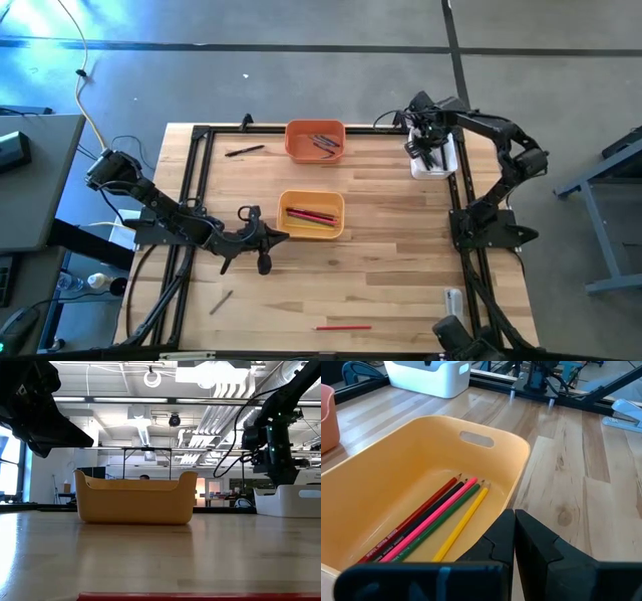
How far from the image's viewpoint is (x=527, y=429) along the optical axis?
0.44 meters

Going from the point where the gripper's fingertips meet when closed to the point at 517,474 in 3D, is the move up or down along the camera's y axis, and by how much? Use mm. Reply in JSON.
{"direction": "up", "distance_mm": 28}

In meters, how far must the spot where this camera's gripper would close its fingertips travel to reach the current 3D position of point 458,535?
0.13

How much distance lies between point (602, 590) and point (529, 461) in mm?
326

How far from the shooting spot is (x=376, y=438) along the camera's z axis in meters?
0.37

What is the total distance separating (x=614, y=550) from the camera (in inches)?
8.98

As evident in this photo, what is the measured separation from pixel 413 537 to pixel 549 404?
484 mm

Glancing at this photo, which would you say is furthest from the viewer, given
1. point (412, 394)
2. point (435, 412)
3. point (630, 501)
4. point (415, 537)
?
point (412, 394)

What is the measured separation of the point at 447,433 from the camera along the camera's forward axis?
27.7cm

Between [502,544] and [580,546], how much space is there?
0.20 m

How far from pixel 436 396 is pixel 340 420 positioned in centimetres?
21.6

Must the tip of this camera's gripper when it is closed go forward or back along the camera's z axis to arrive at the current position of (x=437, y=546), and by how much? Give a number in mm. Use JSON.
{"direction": "forward", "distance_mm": 110}

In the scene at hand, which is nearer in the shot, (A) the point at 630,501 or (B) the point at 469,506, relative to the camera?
(B) the point at 469,506

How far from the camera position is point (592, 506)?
0.28 metres

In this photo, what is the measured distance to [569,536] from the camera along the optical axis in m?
0.24

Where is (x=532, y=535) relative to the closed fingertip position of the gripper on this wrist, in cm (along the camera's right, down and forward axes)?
(-0.1, -0.1, -3.4)

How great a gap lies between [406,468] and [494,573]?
249 millimetres

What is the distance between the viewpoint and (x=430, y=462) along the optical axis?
297mm

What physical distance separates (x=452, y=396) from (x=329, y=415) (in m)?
0.29

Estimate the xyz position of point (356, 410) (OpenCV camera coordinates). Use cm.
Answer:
(-24.8, -14.1, 44.9)

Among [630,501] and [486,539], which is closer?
[486,539]

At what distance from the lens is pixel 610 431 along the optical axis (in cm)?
46.4

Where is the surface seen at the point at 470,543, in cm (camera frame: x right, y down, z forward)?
(-1.1, 6.5, 22.5)

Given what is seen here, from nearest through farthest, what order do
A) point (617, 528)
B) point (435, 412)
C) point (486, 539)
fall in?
point (486, 539), point (617, 528), point (435, 412)

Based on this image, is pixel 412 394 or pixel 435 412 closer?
pixel 435 412

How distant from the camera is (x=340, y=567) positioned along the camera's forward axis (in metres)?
0.20

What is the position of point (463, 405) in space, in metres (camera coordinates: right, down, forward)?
(-0.041, -0.178, 0.513)
